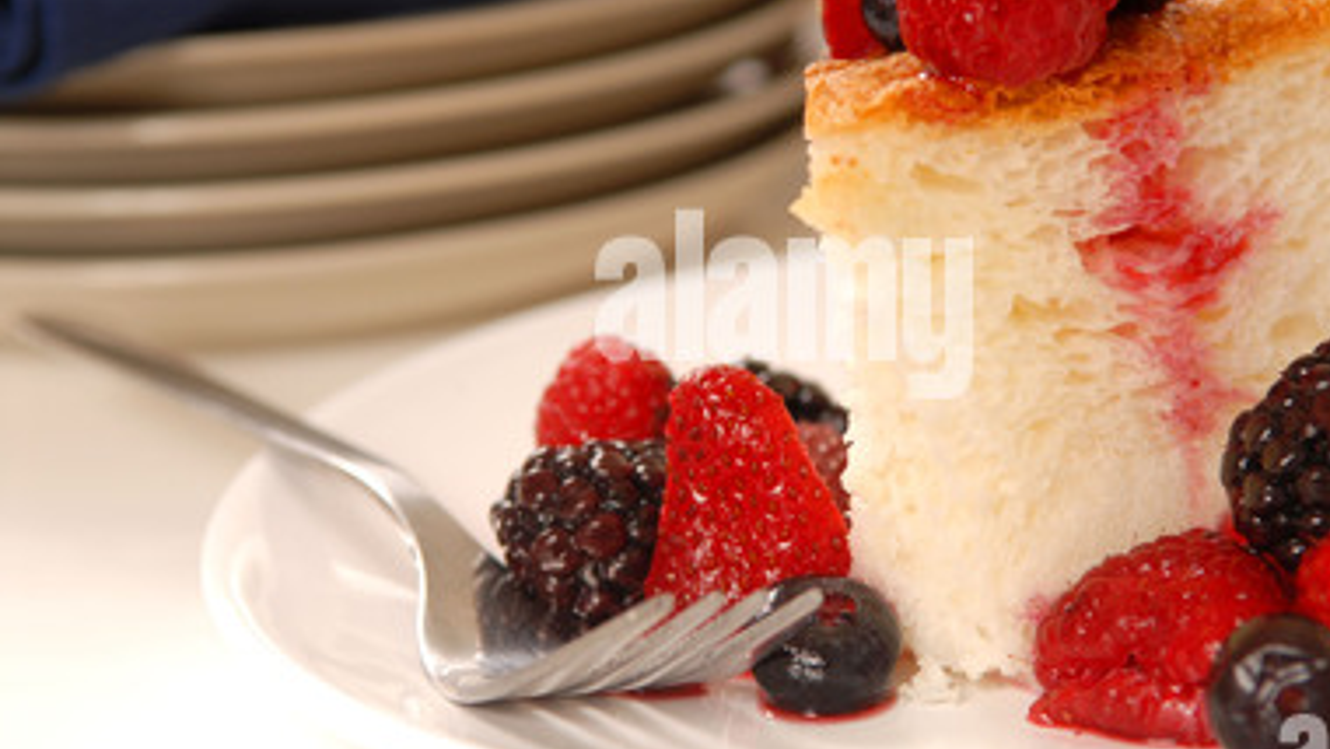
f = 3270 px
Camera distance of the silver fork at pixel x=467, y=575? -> The camera is 32.5 centimetres from the silver fork at pixel x=467, y=575.
